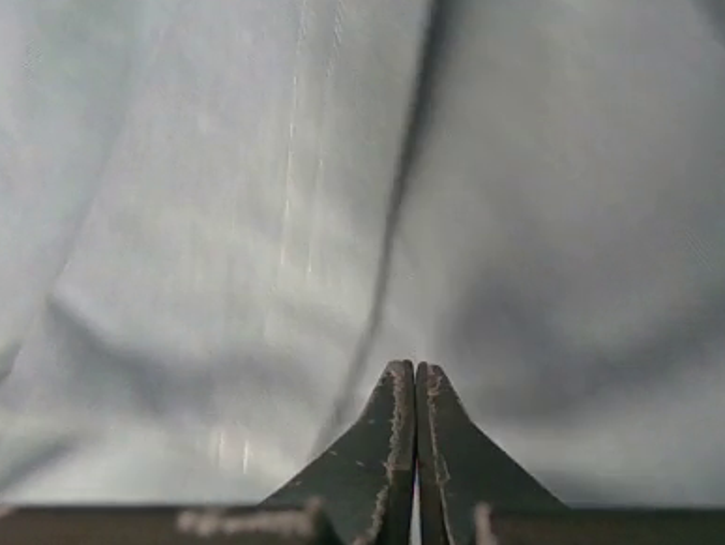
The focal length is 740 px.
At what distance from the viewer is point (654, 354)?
0.536 ft

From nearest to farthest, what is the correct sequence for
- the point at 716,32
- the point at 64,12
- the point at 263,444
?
the point at 716,32
the point at 64,12
the point at 263,444

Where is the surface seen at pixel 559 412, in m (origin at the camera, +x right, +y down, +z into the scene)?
(0.048, 0.034, 0.176)

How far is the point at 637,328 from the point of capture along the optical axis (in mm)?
163

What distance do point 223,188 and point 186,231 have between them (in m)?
0.019

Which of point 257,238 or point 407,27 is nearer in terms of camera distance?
point 407,27

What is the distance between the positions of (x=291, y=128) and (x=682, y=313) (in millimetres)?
102

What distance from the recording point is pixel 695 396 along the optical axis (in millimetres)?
162

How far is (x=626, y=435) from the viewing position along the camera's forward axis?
171 millimetres

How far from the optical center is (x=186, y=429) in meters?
0.231

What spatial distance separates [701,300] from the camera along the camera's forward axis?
0.509ft

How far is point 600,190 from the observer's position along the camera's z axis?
15.5 cm

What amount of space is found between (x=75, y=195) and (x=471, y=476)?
0.544 feet

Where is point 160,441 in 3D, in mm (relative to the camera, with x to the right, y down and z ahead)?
(-63, 53, 234)

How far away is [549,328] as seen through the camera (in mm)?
171

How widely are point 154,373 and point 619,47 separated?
0.532 feet

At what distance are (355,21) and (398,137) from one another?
2.8cm

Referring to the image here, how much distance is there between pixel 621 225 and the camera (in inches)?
6.16

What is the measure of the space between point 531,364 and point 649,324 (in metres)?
0.030

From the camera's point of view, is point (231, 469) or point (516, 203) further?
point (231, 469)

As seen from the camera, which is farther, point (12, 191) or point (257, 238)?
point (12, 191)

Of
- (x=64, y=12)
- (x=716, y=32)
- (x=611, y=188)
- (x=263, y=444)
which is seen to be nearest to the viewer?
(x=716, y=32)

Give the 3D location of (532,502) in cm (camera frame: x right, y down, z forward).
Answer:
(1.9, 2.6, 8.0)
